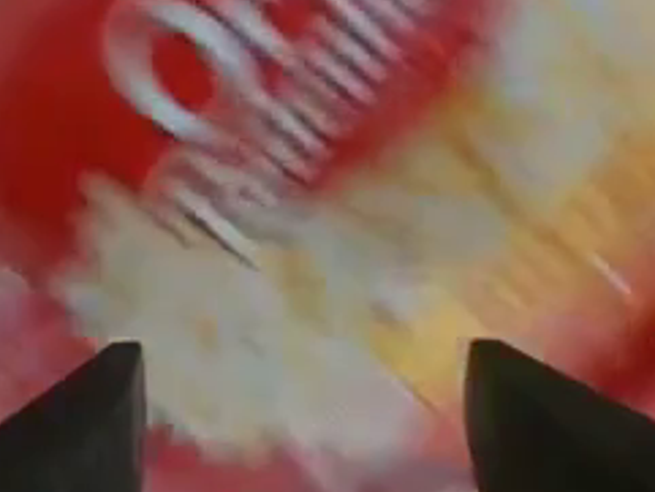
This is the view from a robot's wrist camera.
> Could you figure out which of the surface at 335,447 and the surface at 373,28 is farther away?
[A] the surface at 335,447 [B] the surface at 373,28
A
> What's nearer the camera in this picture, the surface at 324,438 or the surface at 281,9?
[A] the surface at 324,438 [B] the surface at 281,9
B
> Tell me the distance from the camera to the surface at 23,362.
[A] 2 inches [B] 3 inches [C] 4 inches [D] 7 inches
C
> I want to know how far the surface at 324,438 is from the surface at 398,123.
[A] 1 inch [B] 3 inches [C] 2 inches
C
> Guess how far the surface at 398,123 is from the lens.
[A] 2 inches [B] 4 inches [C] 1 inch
B
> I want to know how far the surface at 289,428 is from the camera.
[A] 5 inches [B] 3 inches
A
